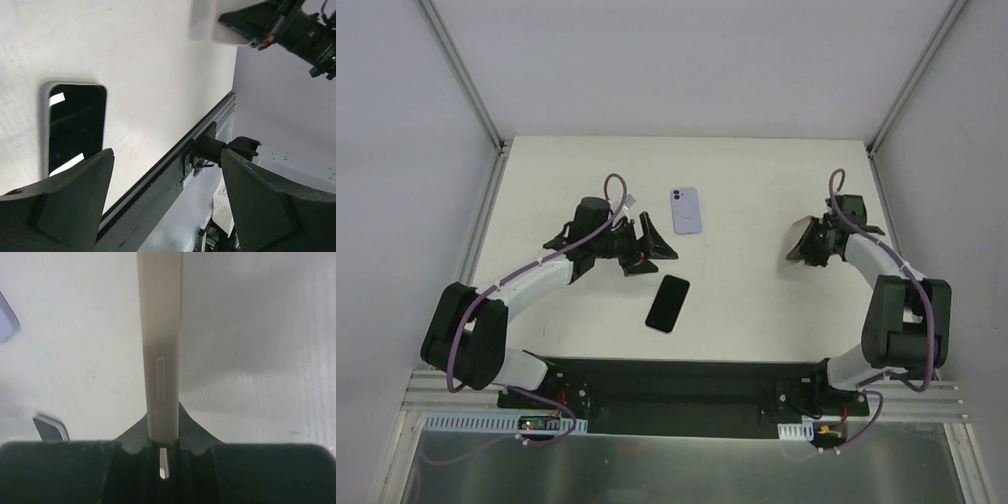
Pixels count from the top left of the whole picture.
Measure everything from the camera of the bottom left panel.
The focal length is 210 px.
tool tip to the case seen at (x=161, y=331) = 93 mm.
